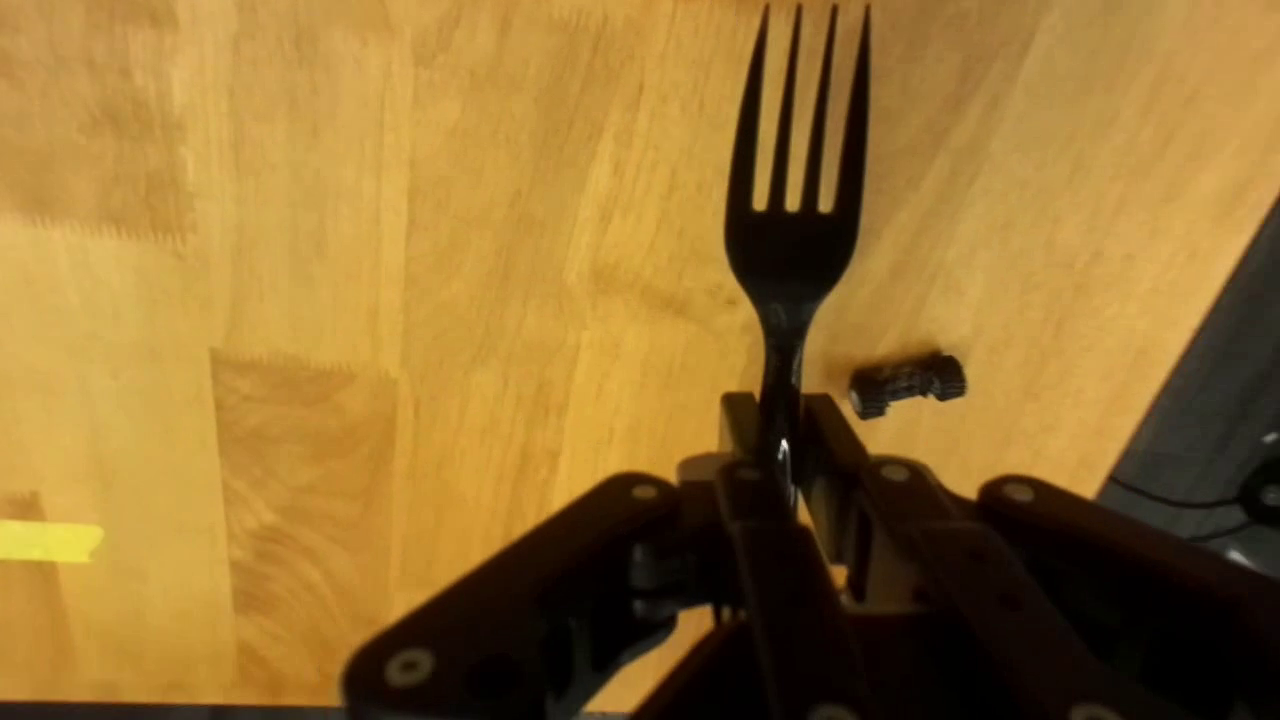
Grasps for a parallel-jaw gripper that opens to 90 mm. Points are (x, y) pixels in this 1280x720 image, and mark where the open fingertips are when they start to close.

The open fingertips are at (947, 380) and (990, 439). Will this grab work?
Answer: No

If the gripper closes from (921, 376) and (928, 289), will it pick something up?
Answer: No

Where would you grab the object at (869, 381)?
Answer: [[898, 348], [902, 412]]

